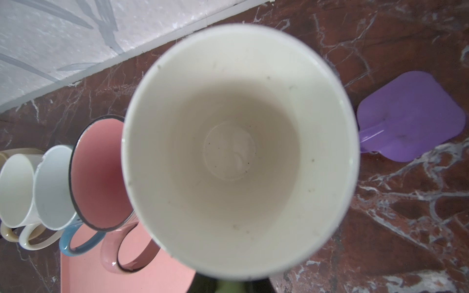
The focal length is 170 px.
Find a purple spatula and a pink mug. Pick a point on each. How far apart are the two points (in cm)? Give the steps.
Purple spatula: at (409, 116), depth ≈ 15.4 cm
Pink mug: at (100, 199), depth ≈ 15.0 cm
Difference in the image plane ≈ 29.4 cm
Depth difference = 15.4 - 15.0 = 0.4 cm
Straight-line distance = sqrt(difference in the image plane^2 + depth difference^2) = sqrt(29.4^2 + 0.4^2) = 29.4 cm
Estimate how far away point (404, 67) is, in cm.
17.4
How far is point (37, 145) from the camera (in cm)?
36.8
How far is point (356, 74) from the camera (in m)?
0.19
